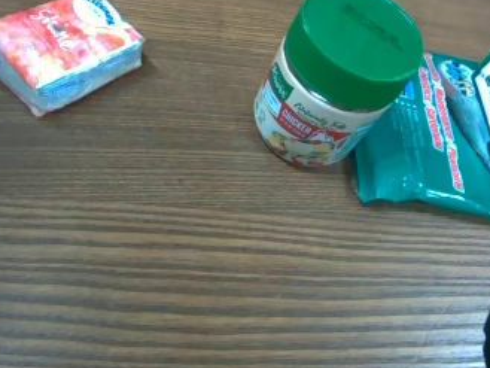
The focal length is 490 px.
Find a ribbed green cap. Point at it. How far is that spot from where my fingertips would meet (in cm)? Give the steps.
Where the fingertips would meet: pixel (234, 328), depth: about 9.5 cm
Ribbed green cap: pixel (352, 42), depth: about 22.9 cm
Forward = object depth - fingertip depth = 22.9 - 9.5 = 13.4 cm
Right of the fingertips: about 5.5 cm
Down from the fingertips: about -8.8 cm
Straight-line distance = sqrt(forward^2 + right^2 + down^2) = sqrt(13.4^2 + 5.5^2 + (-8.8)^2) = 16.9 cm
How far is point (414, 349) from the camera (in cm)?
24.9
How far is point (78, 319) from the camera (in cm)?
21.6
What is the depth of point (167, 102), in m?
0.288
